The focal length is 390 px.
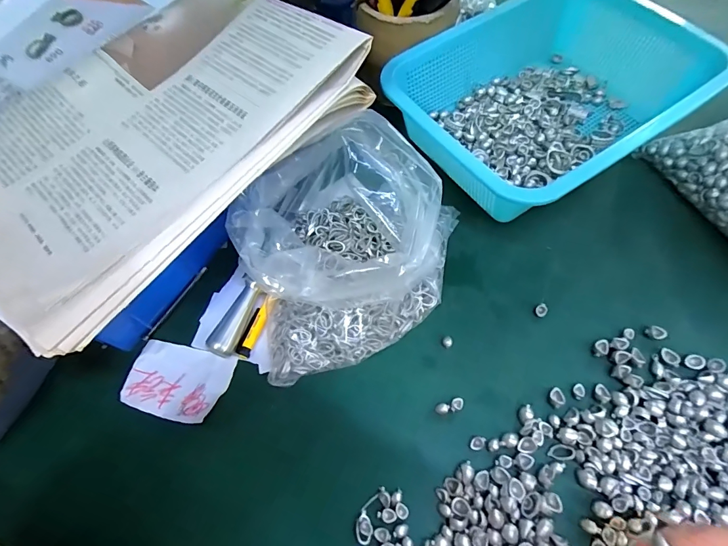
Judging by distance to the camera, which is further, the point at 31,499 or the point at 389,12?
the point at 389,12

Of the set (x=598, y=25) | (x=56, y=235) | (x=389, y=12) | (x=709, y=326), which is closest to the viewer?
(x=56, y=235)

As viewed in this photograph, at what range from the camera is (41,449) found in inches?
11.26

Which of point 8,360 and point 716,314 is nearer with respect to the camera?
point 8,360

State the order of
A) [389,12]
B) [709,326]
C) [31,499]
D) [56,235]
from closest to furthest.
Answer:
[56,235] < [31,499] < [709,326] < [389,12]

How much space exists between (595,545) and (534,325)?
0.471 feet

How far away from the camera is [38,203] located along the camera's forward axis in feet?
0.848

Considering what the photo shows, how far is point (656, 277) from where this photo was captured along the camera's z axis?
322mm

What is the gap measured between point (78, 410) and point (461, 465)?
11.23 inches

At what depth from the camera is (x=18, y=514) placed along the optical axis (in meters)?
0.264

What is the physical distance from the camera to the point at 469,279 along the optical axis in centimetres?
33.0

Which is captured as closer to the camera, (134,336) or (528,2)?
(134,336)

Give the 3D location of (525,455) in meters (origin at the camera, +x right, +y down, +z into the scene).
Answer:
(0.108, 0.122, 0.263)

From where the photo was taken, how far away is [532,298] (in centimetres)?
31.9

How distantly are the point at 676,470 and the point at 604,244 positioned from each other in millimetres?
172

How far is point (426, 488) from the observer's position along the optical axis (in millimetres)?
259

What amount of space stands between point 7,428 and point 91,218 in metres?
0.183

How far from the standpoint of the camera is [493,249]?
346 millimetres

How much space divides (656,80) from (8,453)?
637mm

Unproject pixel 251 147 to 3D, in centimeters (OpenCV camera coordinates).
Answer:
(-7.3, -8.1, 25.5)

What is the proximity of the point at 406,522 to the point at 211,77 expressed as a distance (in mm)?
334

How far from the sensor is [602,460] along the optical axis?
0.259 m

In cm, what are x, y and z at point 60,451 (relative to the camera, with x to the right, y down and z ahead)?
(-22.0, 12.9, 28.4)
